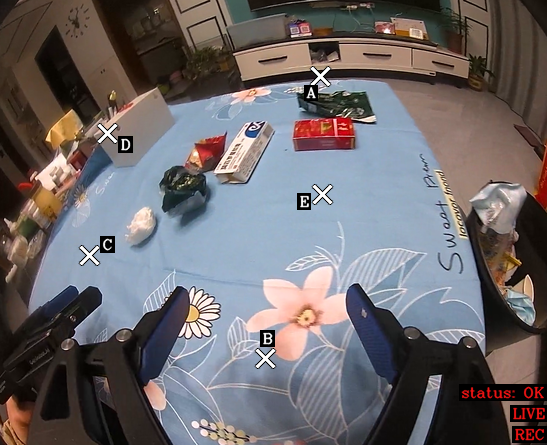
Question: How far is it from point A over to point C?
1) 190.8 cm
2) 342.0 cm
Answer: 1)

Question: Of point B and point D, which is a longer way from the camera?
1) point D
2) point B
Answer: 1)

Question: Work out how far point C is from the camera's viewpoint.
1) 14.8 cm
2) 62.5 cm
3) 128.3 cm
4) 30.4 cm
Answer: 4)

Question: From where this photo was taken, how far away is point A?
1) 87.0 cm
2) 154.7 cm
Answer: 2)

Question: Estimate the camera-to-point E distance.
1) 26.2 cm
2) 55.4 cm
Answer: 1)

